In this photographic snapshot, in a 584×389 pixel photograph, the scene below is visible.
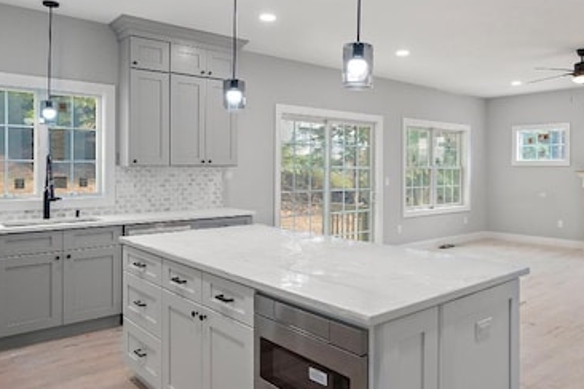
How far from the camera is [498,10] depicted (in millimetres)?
4183

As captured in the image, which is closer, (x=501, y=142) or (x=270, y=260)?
(x=270, y=260)

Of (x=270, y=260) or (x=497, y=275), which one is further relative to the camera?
(x=270, y=260)

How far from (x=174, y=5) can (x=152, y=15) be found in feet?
1.25

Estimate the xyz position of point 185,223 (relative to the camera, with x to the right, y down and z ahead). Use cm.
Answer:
(-95, 27, 470)

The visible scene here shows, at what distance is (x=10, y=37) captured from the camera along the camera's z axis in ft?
14.7

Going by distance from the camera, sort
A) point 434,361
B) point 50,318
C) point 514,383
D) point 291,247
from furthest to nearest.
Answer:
point 50,318 > point 291,247 > point 514,383 > point 434,361

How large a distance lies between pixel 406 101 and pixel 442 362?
255 inches

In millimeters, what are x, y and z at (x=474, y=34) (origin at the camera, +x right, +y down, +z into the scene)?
(1870, -1634, 4922)

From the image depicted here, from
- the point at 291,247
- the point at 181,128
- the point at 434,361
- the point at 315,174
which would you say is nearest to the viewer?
the point at 434,361

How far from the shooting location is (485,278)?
193 centimetres

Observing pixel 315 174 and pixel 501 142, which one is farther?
pixel 501 142

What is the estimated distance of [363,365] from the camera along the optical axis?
61.2 inches

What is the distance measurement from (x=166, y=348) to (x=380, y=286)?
56.9 inches

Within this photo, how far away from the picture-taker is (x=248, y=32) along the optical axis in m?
5.13

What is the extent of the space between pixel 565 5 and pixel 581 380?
298 cm

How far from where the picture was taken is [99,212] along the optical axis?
488cm

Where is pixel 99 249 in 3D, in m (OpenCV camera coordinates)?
(-1.57, 0.45, 4.31)

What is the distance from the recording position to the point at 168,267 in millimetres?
2744

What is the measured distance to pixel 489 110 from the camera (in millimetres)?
9192

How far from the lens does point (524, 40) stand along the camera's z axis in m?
5.09

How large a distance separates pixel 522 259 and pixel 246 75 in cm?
472

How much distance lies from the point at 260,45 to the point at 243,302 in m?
4.11
